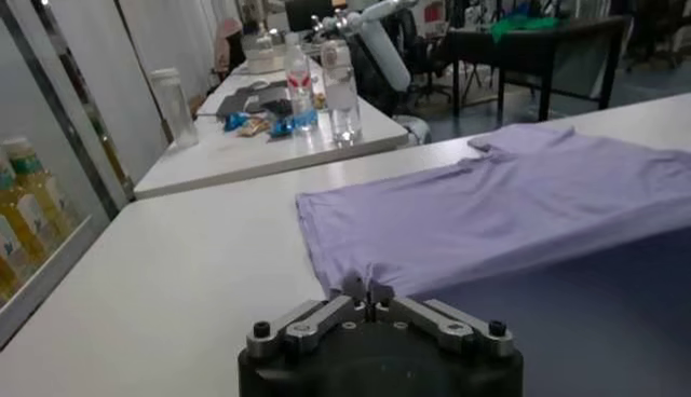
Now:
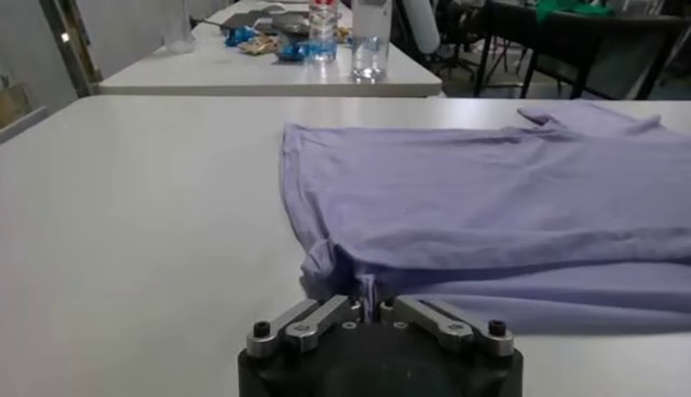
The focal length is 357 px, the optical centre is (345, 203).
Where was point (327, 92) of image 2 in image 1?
[317, 160]
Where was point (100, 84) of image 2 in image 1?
[134, 190]
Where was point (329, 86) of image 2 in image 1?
[317, 155]
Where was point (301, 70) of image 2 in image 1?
[292, 143]
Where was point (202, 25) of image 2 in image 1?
[201, 117]
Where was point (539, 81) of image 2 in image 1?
[513, 91]
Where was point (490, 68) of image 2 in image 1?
[465, 87]
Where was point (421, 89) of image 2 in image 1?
[391, 142]
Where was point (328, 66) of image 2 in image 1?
[313, 135]
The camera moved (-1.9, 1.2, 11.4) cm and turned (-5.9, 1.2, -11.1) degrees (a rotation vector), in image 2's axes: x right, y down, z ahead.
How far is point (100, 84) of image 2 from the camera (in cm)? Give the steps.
Match in image 1: (134, 190)
Lens distortion: small
Without the rotation = (134, 190) rotated by (5.9, -1.2, 11.1) degrees = (131, 110)
Disparity in x = 131 − 100 = 31 px
Pixels from centre = 131 − 345 = -214 px
Depth = (focal length × move right − pixels from centre × move ahead) ÷ disparity = (357 × (-1.9) − (-214) × 11.4) ÷ 31 = (-678.3 − (-2439.6)) ÷ 31 = 1761.3 ÷ 31 = 56.8 cm
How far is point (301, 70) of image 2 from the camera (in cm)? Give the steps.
Match in image 1: (292, 143)
Lens distortion: small
Without the rotation = (292, 143) rotated by (5.9, -1.2, 11.1) degrees = (300, 94)
Disparity in y = 94 − 70 = 24 px
Pixels from centre = 94 − 203 = -109 px
Depth = (focal length × move down − pixels from centre × move ahead) ÷ disparity = (357 × 1.2 − (-109) × 11.4) ÷ 24 = (428.4 − (-1242.6)) ÷ 24 = 1671 ÷ 24 = 69.6 cm
